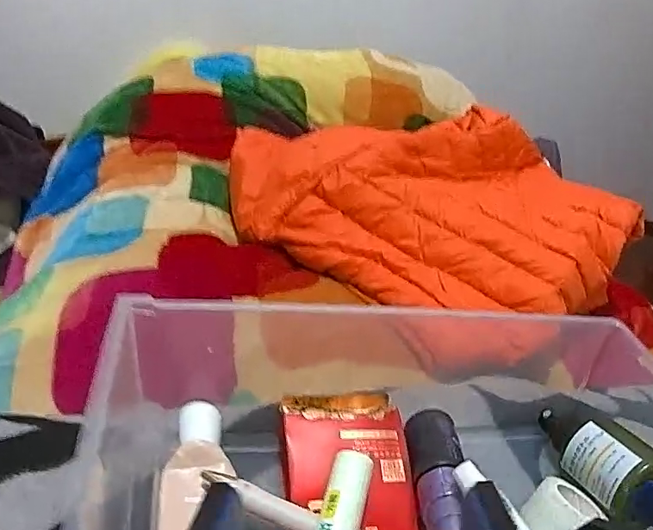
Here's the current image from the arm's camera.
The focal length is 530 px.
Question: Checking: how far is pixel [310, 354] from my camera right now? Use a full sentence.
Answer: Seen from the camera, pixel [310, 354] lies at a depth of 0.235 metres.

Question: Camera-to-pixel [301, 23] range? Use a full sentence.
Answer: The scene depth at pixel [301, 23] is 1.557 metres.

Question: Would you say pixel [390, 100] or pixel [357, 28] is farther from the camera? Use a full sentence.
Answer: As for pixel [390, 100] and pixel [357, 28], the farther away is pixel [357, 28].

